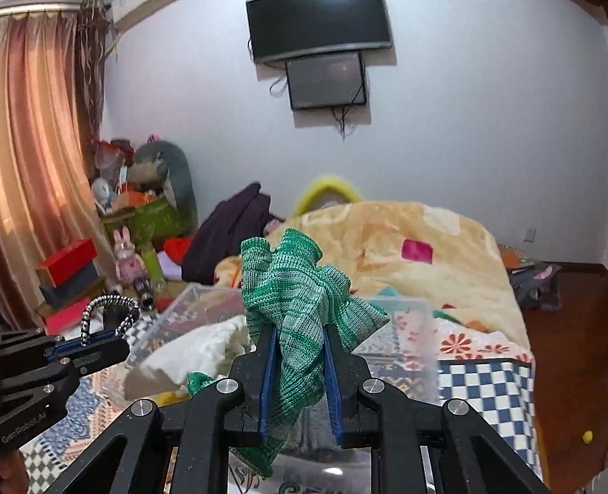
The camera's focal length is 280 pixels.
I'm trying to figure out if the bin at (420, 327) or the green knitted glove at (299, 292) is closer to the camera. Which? the green knitted glove
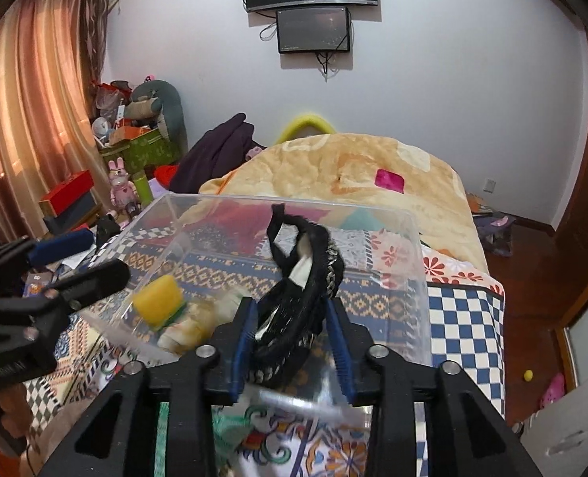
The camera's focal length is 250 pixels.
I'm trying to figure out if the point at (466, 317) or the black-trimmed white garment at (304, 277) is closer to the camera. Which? the black-trimmed white garment at (304, 277)
